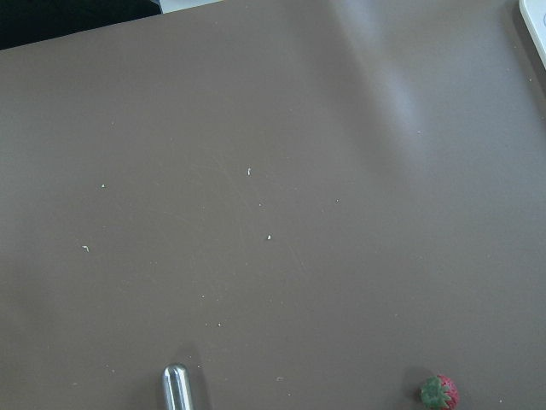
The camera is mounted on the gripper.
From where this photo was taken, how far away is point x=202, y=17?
446 millimeters.
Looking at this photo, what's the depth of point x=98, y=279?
381 millimeters.
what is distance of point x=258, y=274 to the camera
392 millimeters.
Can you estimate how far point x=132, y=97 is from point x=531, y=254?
451 millimeters.
